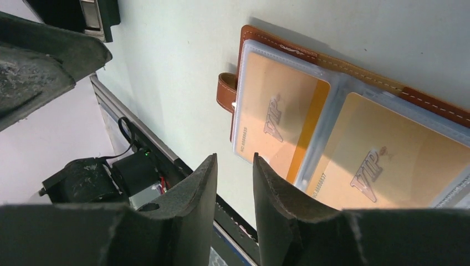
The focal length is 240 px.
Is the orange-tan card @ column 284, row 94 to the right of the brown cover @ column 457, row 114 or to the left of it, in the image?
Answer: left
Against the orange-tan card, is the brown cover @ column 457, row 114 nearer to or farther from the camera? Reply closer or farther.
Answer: closer
